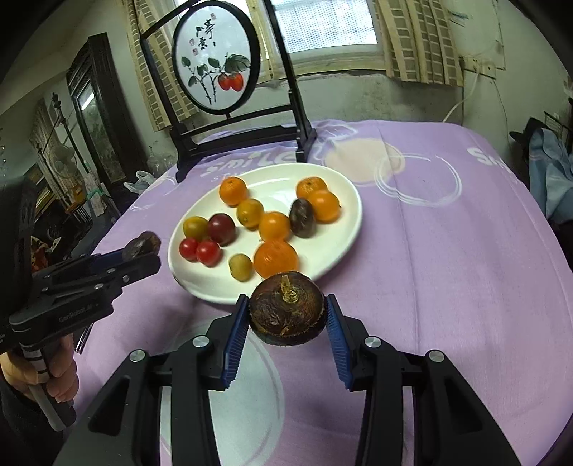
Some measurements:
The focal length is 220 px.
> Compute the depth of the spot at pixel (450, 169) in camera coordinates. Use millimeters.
~280 millimeters
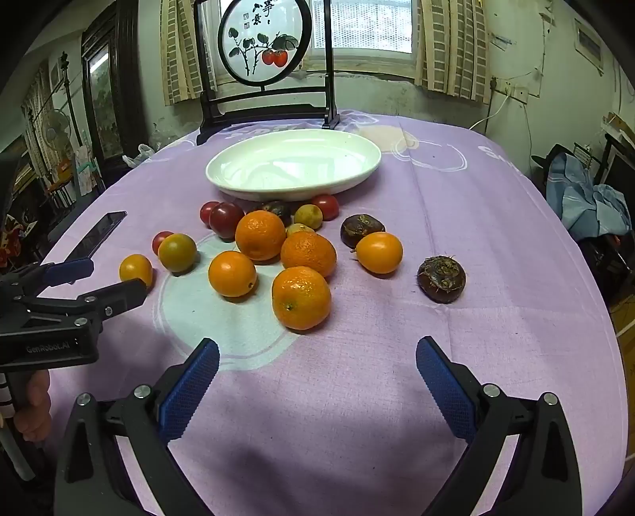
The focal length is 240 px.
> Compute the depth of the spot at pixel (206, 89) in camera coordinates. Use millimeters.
~475 millimeters
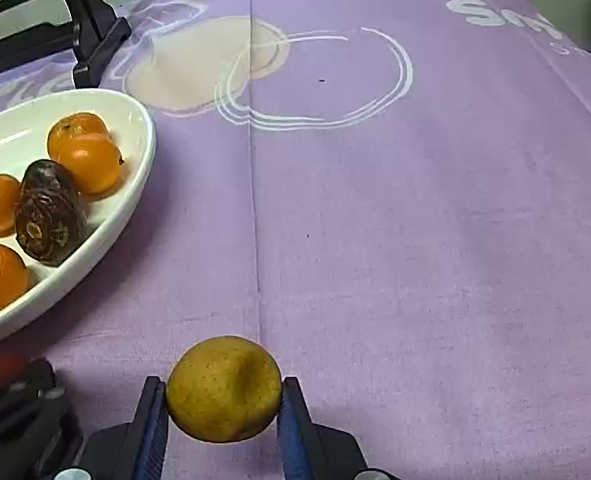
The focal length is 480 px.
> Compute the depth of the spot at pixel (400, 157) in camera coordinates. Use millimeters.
~263 millimeters
